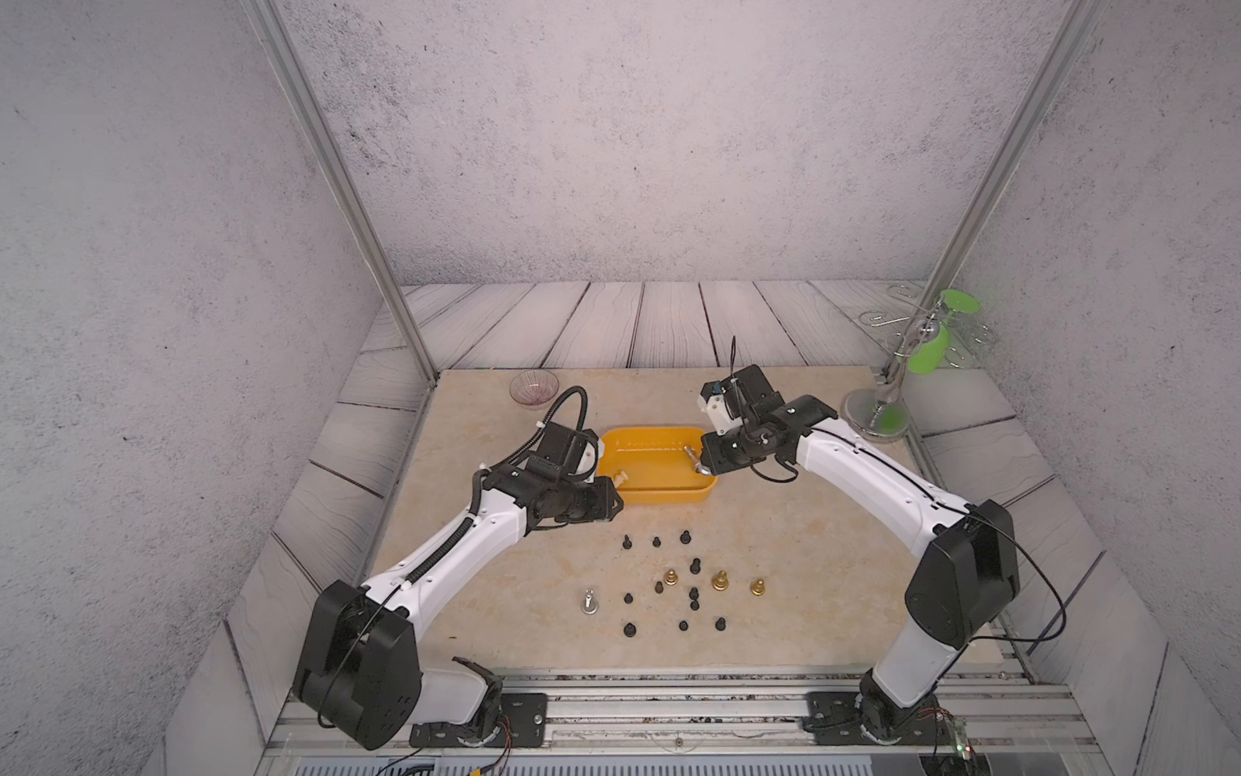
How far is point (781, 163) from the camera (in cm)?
89.2
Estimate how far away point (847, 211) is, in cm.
96.0
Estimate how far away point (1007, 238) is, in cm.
89.0
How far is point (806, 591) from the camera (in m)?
0.88
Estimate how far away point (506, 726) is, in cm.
73.5
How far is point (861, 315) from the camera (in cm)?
96.9
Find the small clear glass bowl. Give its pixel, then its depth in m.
(533, 388), 1.183 m
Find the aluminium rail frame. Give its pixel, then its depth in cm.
(990, 722), 75.7 cm
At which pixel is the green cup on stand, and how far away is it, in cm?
(923, 360), 101.4 cm
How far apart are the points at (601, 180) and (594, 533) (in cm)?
67.4
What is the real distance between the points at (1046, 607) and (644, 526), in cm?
69.5
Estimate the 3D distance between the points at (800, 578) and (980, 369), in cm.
54.4
